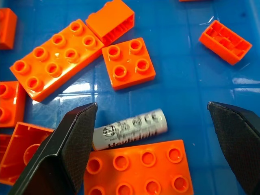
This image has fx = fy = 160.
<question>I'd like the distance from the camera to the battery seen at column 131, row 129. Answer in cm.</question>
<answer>around 9.8cm</answer>
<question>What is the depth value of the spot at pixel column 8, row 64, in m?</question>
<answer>around 0.119m</answer>
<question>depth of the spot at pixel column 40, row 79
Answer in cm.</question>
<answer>around 10.8cm</answer>
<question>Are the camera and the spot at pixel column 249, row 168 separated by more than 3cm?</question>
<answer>yes</answer>
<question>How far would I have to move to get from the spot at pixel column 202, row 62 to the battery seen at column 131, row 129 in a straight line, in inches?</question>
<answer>around 3.0in</answer>
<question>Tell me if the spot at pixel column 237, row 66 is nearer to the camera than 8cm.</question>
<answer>no</answer>
